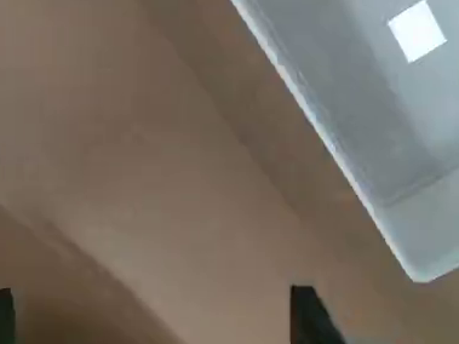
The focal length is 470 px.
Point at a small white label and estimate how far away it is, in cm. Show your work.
Pixel: (416, 29)
Edges: (406, 9), (427, 53)
Apparent size = sqrt((427 - 406)**2 + (53 - 9)**2) = 49 px
Physical size ~ 4.5 cm
Distance from the camera = focal length * physical size / apparent size = 470 * 4.5 / 49 = 43.2 cm
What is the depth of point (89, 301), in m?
0.525
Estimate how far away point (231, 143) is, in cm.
45.2
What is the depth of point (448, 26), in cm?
40.8
